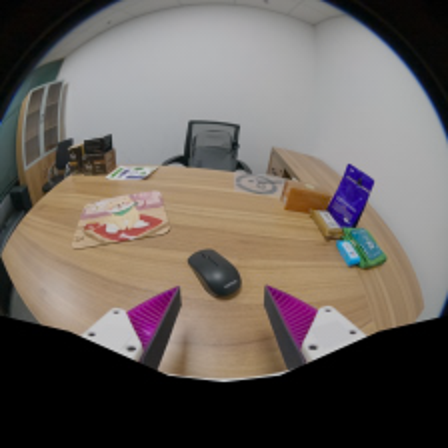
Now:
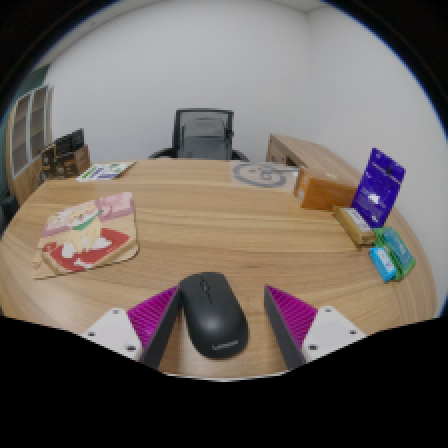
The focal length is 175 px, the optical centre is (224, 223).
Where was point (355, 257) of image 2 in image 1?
[322, 245]
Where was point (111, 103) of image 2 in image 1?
[126, 107]
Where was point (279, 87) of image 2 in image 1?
[282, 102]
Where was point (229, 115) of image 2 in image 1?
[235, 128]
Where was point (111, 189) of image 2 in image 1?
[141, 187]
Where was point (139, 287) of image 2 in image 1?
[171, 249]
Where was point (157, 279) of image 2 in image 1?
[183, 245]
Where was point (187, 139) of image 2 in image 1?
[197, 148]
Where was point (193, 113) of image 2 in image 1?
[204, 124]
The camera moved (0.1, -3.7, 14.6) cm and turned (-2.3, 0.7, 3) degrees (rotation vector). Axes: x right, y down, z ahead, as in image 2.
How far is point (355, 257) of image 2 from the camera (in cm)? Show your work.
Match in image 1: (322, 245)
Lens distortion: too large to triangulate
Depth by eye ~ 26.1 cm
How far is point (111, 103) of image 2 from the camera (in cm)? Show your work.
Match in image 1: (126, 107)
Lens distortion: too large to triangulate
Depth by eye ~ 117.0 cm
